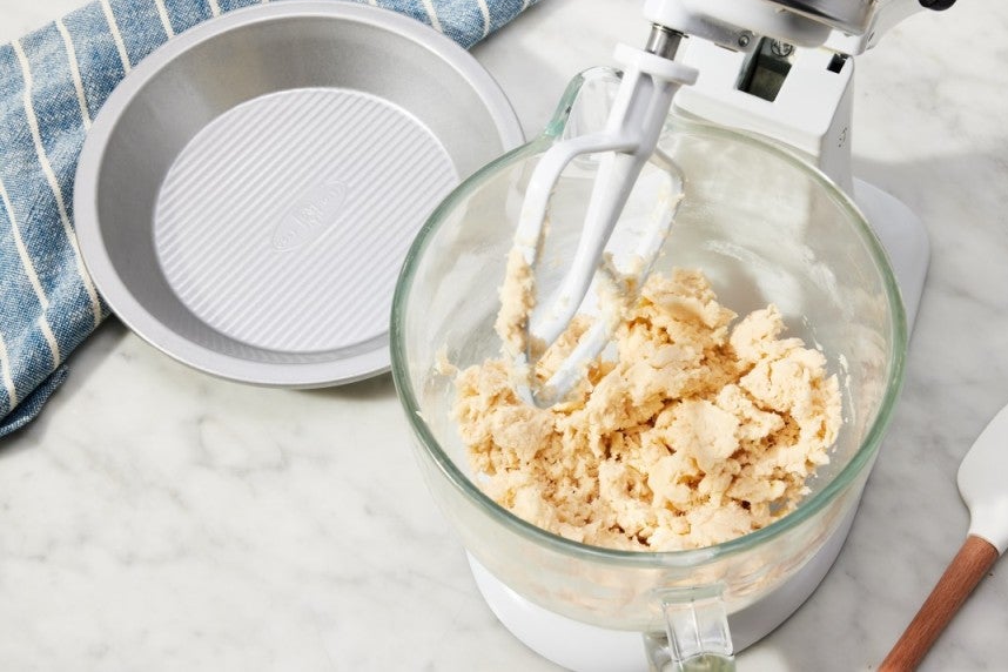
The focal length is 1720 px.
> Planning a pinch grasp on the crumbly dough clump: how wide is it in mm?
The crumbly dough clump: about 168 mm.
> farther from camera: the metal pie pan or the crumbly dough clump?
The metal pie pan is farther.
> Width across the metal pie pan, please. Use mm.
246 mm wide.
